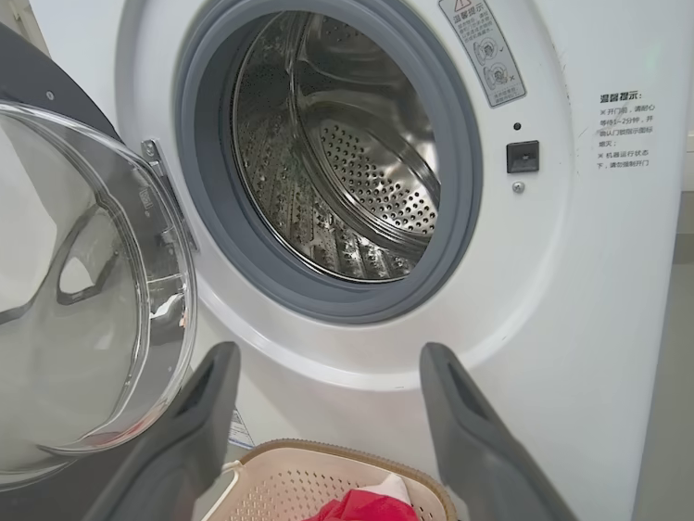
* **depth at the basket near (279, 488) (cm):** 55.3
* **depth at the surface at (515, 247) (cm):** 36.0
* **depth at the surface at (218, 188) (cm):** 50.3
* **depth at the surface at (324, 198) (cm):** 76.4
